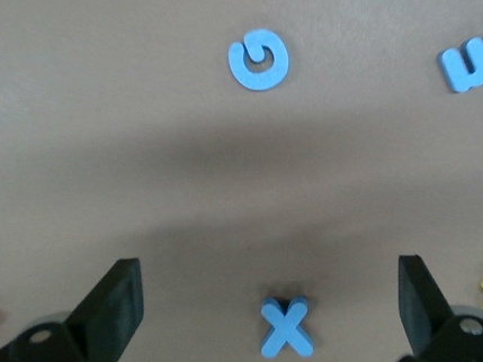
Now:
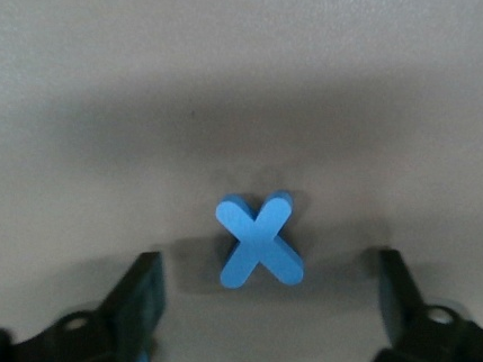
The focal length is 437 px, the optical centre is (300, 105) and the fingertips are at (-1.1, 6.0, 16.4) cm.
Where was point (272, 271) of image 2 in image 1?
[294, 347]
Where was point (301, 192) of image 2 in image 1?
[312, 298]
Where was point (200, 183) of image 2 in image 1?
[251, 291]
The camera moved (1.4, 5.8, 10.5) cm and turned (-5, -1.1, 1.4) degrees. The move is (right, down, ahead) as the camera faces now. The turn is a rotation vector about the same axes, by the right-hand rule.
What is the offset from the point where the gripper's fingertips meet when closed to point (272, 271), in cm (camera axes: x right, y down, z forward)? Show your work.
Match in image 1: (294, 347)
Lens distortion: small
With the camera's turn undone = (294, 347) rotated by (5, 1.1, -1.4) degrees = (308, 299)
Parallax in x = 308 - 272 = 36 px
Pixels from centre = 308 - 300 = 8 px
Depth = (focal length * move right - pixels from centre * move ahead) / parallax = (437 * 1.4 - 8 * 10.5) / 36 = (611.8 - 84) / 36 = 527.8 / 36 = 14.7 cm
Right of the camera = (x - centre x) * depth / focal length = (272 - 300) * 14.7 / 437 = -0.9 cm
Down from the camera = (y - centre y) * depth / focal length = (271 - 105) * 14.7 / 437 = 5.6 cm
From the fingertips = (right, down, depth) - fingertips = (-0.9, 5.6, 14.7) - (-1.1, 6.0, 16.4) = (0.2, -0.4, -1.7) cm
Would the fingertips close on that exact spot? yes
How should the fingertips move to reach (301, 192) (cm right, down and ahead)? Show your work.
Match in image 1: (312, 298)
Lens distortion: small
With the camera's turn undone = (312, 298) rotated by (5, 1.1, -1.4) degrees = (324, 254)
Parallax in y = 254 - 192 = 62 px
Pixels from centre = 254 - 105 = 149 px
Depth = (focal length * move down - pixels from centre * move ahead) / parallax = (437 * 5.8 - 149 * 10.5) / 62 = (2534.6 - 1564.5) / 62 = 970.1 / 62 = 15.6 cm
Right of the camera = (x - centre x) * depth / focal length = (301 - 300) * 15.6 / 437 = 0.0 cm
Down from the camera = (y - centre y) * depth / focal length = (192 - 105) * 15.6 / 437 = 3.1 cm
From the fingertips = (right, down, depth) - fingertips = (0.0, 3.1, 15.6) - (-1.1, 6.0, 16.4) = (1.1, -2.9, -0.8) cm
Would the fingertips close on that exact spot? no
